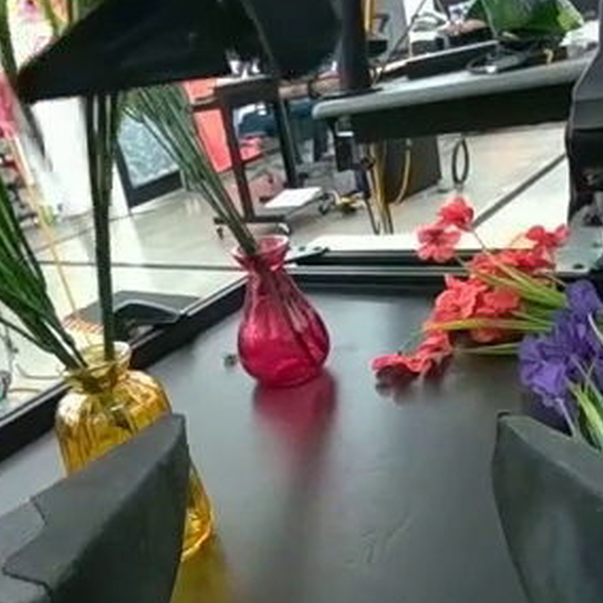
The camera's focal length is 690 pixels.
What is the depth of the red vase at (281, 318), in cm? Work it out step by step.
Actual size ≈ 10.7 cm
Edge pixels: (278, 236), (285, 384)
Apparent size = √((285 − 278)² + (384 − 236)²) = 148 px
Depth = focal length × actual size / apparent size = 690 × 10.7 / 148 = 49.9 cm
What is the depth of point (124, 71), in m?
0.247
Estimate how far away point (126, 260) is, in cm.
442.3
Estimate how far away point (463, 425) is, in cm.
40.8
